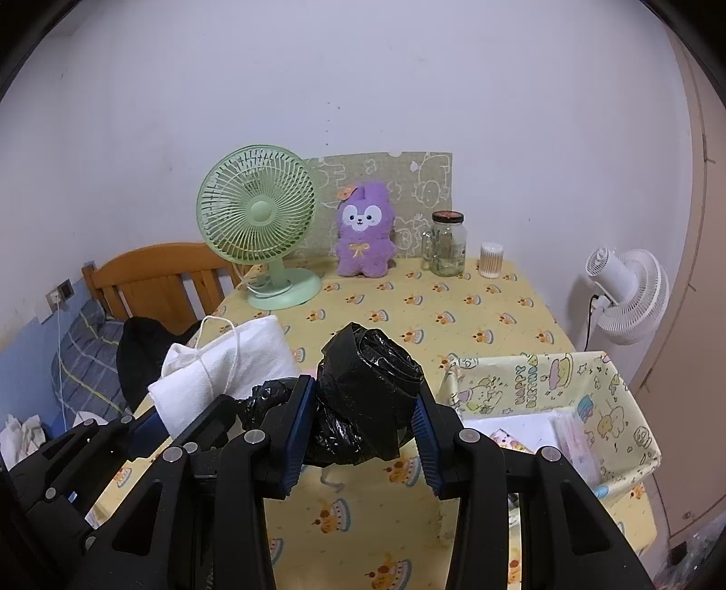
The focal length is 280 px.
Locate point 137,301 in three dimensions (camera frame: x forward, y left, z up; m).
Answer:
(0.868, 0.905, 0.048)

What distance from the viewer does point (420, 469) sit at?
257mm

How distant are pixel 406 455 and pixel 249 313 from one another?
16.91 inches

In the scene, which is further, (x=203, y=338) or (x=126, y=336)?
(x=126, y=336)

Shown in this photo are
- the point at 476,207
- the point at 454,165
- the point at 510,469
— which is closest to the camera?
the point at 510,469

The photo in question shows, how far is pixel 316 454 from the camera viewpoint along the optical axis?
0.357 ft

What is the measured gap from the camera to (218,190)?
385 millimetres

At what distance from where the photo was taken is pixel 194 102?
20.21 inches

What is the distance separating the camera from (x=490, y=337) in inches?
16.74

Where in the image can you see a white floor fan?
(631,295)

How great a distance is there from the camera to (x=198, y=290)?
819 mm

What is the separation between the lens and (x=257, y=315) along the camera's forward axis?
21.55 inches

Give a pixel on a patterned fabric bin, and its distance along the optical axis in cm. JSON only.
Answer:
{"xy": [590, 381], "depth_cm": 23.5}

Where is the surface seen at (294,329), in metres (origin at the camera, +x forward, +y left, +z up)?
(0.495, 0.119, -0.030)

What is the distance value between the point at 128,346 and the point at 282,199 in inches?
28.37

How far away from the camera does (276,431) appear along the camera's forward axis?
3.21 inches

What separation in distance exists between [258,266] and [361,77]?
0.586m

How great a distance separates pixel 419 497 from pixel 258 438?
227 millimetres

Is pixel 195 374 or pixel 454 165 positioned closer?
pixel 195 374
